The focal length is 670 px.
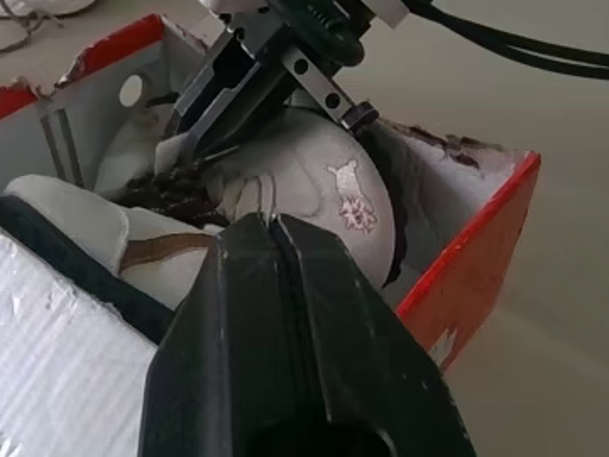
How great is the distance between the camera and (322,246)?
0.265ft

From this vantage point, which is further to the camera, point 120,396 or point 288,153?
point 288,153

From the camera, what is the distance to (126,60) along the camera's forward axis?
271mm

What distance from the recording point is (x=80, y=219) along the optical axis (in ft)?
0.672

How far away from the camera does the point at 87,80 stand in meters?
0.262

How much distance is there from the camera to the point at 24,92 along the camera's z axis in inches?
9.57

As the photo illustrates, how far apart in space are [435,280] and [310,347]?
122 millimetres

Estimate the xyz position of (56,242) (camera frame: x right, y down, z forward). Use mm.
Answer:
(-75, 4, 195)

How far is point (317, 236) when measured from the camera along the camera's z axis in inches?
3.26

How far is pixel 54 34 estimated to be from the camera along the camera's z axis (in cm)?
42.0

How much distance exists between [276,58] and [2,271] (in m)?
0.113

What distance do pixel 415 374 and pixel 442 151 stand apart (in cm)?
17.8

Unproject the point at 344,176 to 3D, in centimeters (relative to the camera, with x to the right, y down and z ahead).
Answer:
(1.3, -1.8, 23.5)

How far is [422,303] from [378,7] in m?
0.101

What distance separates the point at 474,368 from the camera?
25.1 cm

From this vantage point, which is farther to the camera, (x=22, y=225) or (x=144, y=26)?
(x=144, y=26)

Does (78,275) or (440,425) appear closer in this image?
(440,425)

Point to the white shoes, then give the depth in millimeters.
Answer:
(340, 178), 235 millimeters
